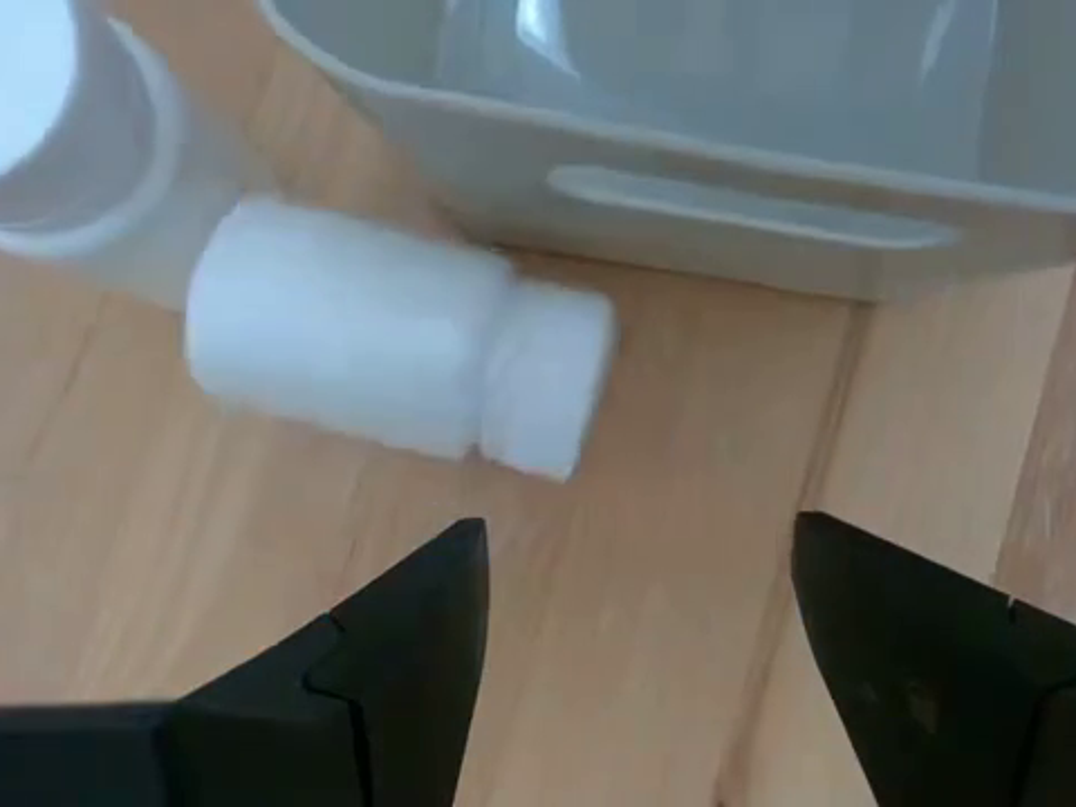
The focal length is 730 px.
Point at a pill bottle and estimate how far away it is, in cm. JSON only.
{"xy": [397, 366], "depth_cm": 12.1}
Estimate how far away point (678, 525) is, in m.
0.161
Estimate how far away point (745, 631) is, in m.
0.160
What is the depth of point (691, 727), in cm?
15.9
